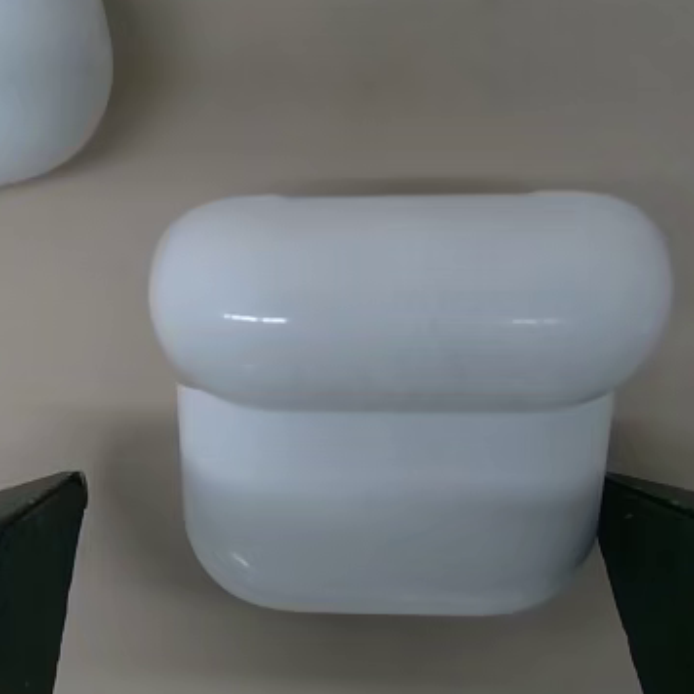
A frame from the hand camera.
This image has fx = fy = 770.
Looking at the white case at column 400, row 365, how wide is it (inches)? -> Something like 1.9 in.
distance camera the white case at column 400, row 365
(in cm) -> Roughly 7.5 cm from the viewpoint.
